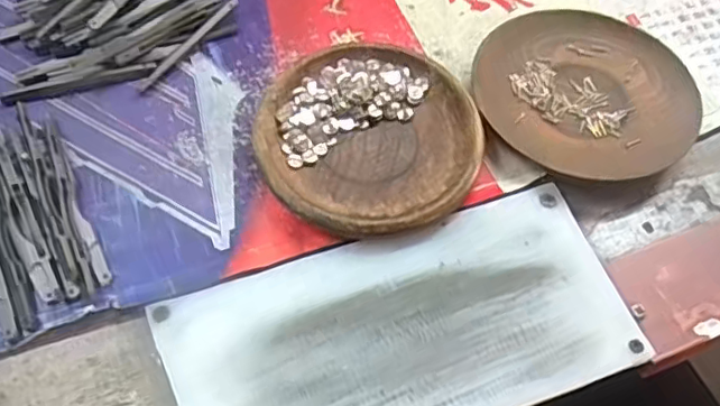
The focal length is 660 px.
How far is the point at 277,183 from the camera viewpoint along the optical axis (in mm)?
309

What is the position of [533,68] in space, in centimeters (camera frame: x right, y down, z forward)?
(9.6, -7.4, 36.8)

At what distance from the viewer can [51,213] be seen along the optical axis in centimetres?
30.8

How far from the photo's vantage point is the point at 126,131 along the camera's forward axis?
0.344 m

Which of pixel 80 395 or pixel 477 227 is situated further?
pixel 477 227

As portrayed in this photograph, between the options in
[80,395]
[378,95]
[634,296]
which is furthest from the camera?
[378,95]

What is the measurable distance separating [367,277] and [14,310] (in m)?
0.155

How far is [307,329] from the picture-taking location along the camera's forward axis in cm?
28.4

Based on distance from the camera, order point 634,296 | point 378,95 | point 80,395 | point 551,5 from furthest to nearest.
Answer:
point 551,5 → point 378,95 → point 634,296 → point 80,395

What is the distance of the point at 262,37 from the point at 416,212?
0.493ft

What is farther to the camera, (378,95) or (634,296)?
(378,95)

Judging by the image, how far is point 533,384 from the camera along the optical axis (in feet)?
0.913

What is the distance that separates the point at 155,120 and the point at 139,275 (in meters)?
0.091

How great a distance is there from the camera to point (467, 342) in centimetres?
28.5

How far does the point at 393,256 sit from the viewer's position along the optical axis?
0.999 feet

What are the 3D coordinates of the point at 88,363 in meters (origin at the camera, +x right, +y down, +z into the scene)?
(-0.116, 0.069, 0.282)

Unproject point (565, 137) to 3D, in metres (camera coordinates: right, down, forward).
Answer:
(0.107, -0.034, 0.344)

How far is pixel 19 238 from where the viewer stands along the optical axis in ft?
0.995

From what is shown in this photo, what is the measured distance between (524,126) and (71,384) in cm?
24.6

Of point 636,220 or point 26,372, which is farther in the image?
point 636,220

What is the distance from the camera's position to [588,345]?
28.7cm

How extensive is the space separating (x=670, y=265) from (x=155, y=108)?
10.70 inches

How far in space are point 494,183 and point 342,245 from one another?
8.5 centimetres
